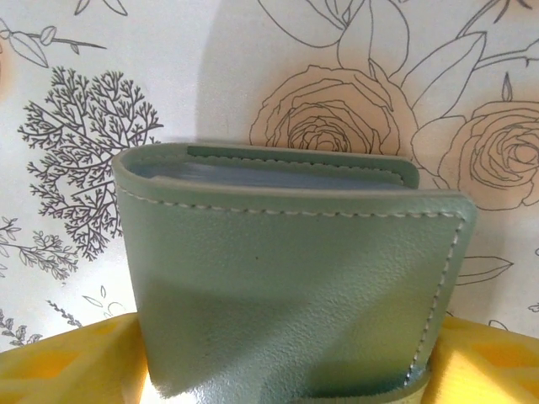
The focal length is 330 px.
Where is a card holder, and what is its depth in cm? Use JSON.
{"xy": [295, 279], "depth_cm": 5.8}
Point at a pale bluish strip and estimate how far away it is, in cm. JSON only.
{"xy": [278, 172], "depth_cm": 8.4}
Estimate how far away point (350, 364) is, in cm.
6.5
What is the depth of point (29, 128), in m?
0.096
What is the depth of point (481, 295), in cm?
8.8
